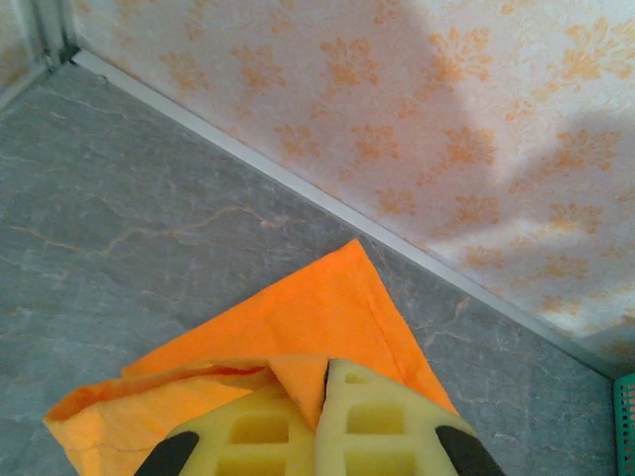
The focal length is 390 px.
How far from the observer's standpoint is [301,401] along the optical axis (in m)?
0.072

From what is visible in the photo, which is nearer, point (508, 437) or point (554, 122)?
point (554, 122)

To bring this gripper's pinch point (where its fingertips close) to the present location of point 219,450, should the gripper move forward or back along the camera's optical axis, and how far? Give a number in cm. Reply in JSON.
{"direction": "back", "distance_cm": 3.4}

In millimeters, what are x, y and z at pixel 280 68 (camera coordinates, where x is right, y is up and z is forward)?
(-32, 166, 379)

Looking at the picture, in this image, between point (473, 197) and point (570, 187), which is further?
point (473, 197)

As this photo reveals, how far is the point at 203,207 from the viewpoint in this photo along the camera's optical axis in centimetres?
41.7

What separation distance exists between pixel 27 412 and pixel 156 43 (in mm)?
359

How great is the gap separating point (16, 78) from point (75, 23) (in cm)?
8.7

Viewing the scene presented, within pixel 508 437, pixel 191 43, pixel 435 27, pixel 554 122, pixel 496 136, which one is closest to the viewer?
pixel 435 27

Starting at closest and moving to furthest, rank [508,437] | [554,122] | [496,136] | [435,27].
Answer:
1. [435,27]
2. [554,122]
3. [496,136]
4. [508,437]

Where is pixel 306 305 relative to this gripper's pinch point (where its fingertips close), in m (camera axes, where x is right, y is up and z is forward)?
(-0.008, -0.035, 0.312)

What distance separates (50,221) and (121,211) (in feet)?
0.197

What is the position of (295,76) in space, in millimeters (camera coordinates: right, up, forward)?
(-17, 159, 381)

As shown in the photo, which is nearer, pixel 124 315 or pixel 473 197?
pixel 124 315

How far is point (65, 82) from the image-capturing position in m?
0.403

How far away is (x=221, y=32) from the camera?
0.368 meters

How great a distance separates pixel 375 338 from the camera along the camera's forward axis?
1.406 feet

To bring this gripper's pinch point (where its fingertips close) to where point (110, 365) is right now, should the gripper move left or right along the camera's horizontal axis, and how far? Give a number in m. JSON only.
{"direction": "left", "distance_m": 0.174}

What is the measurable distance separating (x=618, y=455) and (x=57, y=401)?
26.61 inches

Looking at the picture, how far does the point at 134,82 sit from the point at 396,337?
0.415 meters

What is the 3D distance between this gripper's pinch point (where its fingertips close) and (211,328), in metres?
0.290

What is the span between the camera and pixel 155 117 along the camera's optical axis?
1.416 feet

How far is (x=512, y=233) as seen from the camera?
45.8 centimetres

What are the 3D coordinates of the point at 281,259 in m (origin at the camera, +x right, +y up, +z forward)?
(-0.035, -0.023, 0.433)

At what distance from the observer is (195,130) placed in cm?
44.8

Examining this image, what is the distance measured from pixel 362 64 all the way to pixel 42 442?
1.325 feet

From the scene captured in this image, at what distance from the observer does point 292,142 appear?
1.497ft
